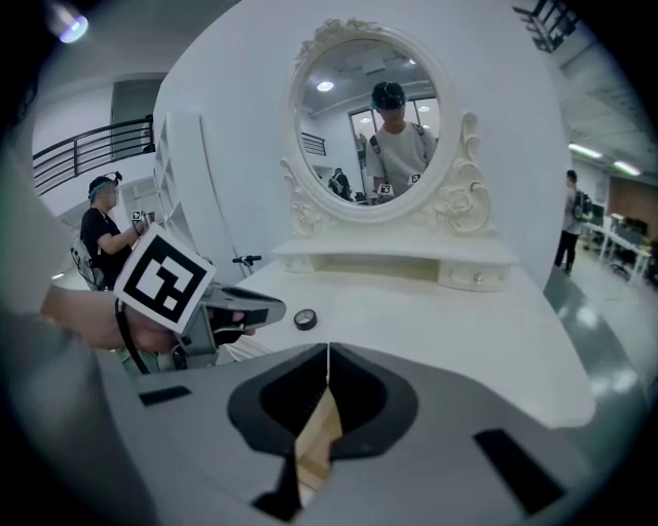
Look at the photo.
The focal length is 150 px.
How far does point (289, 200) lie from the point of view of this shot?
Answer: 23.0 inches
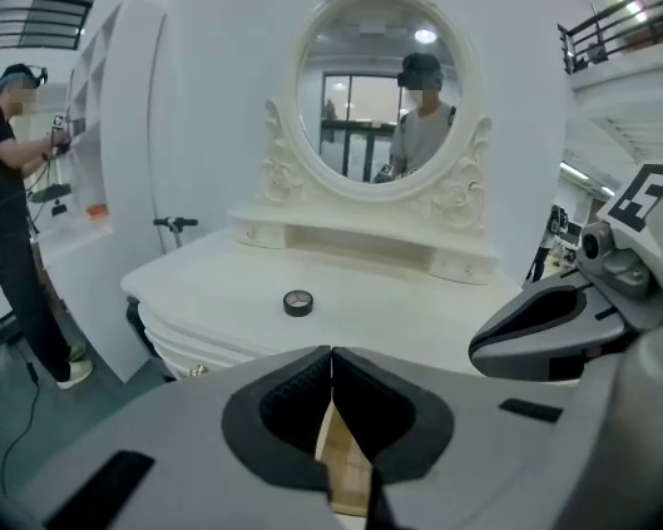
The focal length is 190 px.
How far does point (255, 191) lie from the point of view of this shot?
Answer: 22.2 inches
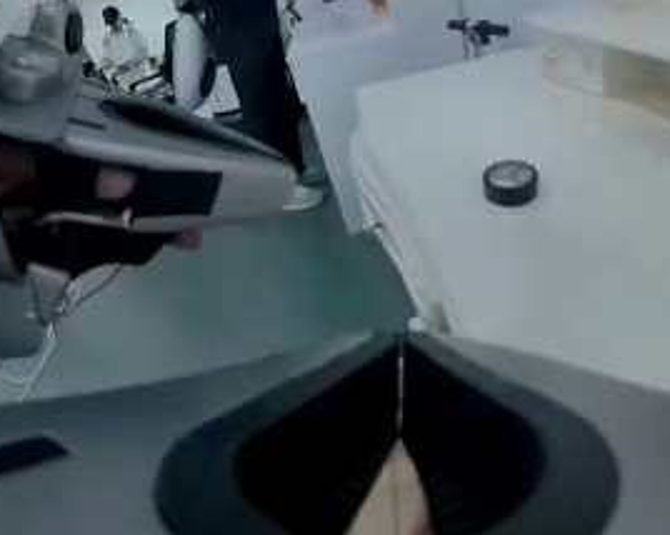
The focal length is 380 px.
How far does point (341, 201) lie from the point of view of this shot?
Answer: 58.7 inches
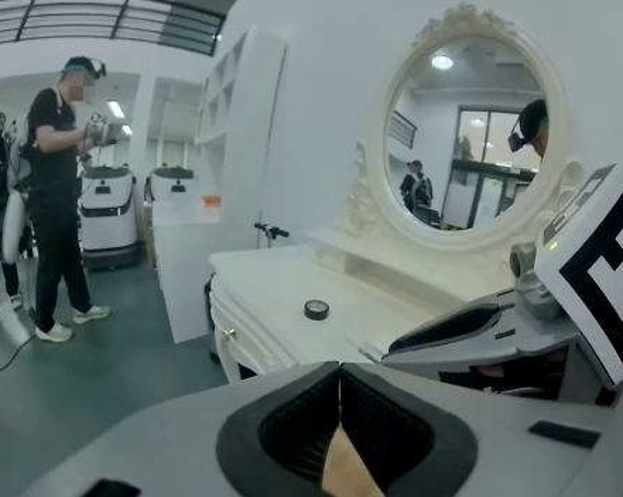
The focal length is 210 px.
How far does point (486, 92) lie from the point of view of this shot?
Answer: 14.8 inches
